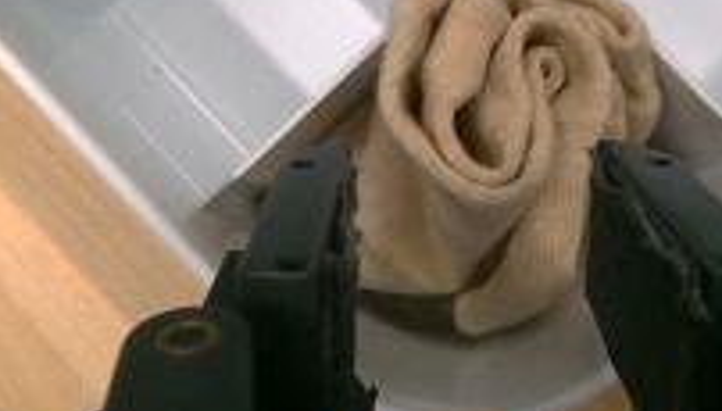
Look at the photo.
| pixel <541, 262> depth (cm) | 13 |
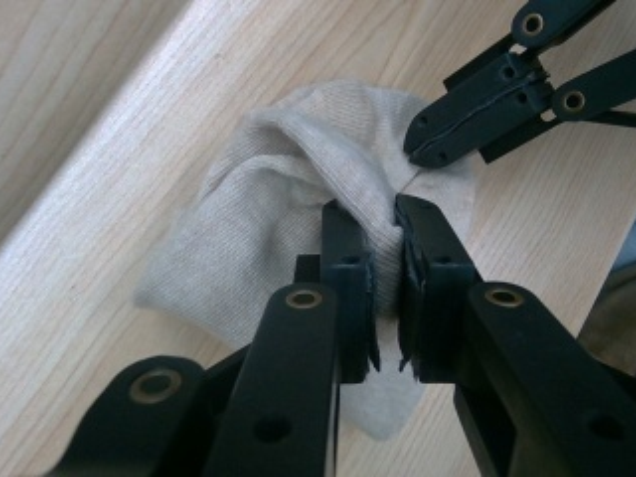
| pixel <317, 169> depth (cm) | 9 |
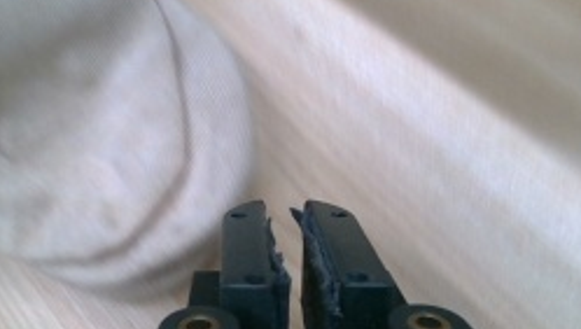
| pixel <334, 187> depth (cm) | 14 |
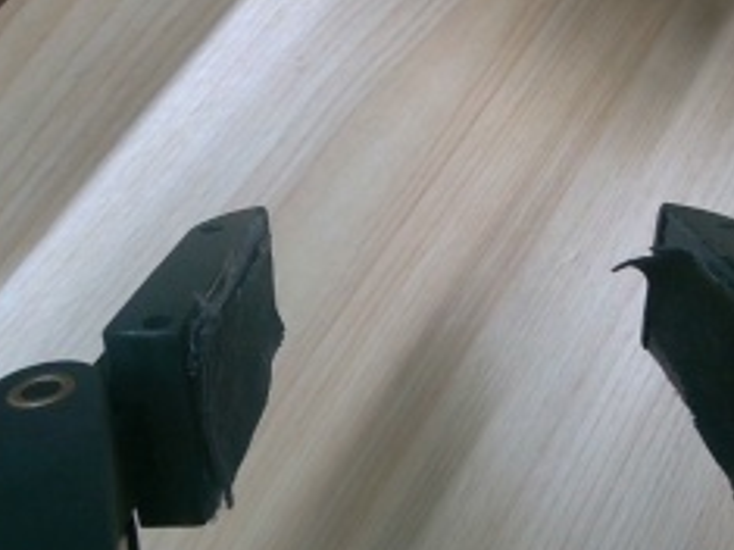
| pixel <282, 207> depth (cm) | 16 |
